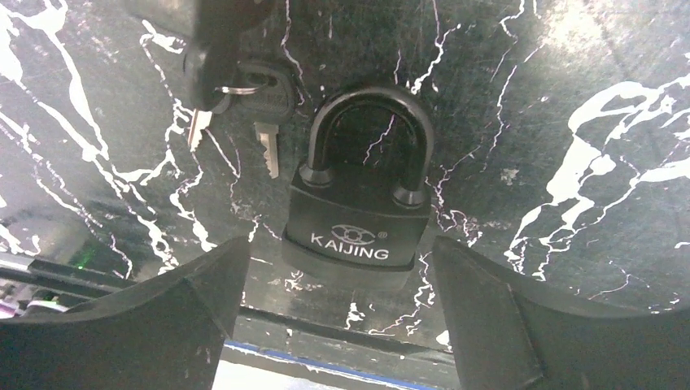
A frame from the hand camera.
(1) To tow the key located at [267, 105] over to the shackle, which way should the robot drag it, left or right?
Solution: right
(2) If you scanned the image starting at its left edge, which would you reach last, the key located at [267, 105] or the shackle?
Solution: the shackle
